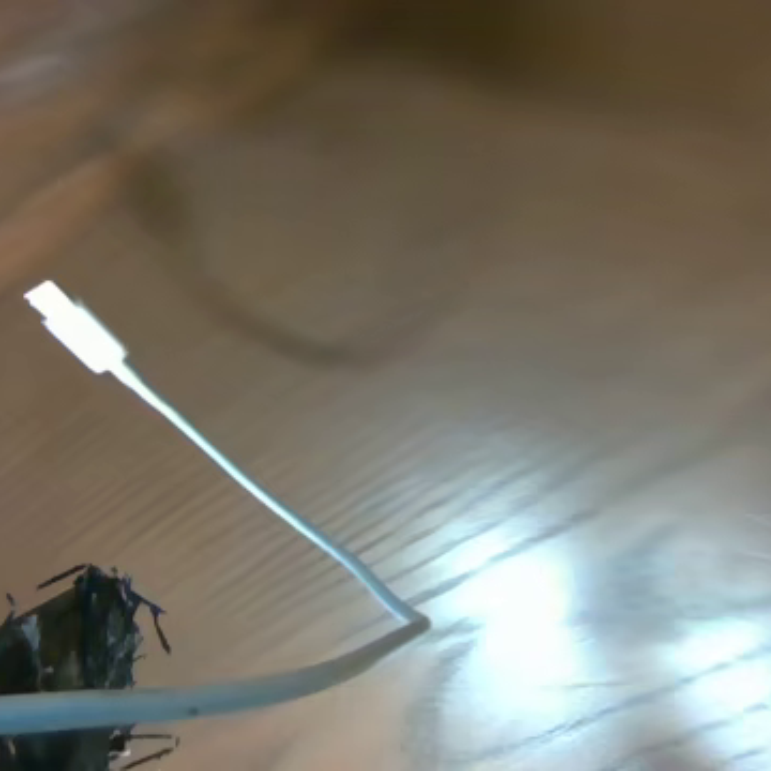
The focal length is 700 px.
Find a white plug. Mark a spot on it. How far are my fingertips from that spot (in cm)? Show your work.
Where the fingertips would meet: at (461, 637), depth ≈ 9.5 cm
White plug: at (76, 328), depth ≈ 22.1 cm
Ahead = object depth − fingertip depth = 22.1 − 9.5 = 12.6 cm
Right of the fingertips ≈ -12.3 cm
Down from the fingertips ≈ -5.2 cm
Straight-line distance = √(ahead² + right² + down²) = √(12.6² + (-12.3)² + (-5.2)²) = 18.4 cm
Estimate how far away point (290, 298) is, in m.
0.214
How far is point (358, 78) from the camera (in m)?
0.197
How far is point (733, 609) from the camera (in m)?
0.228
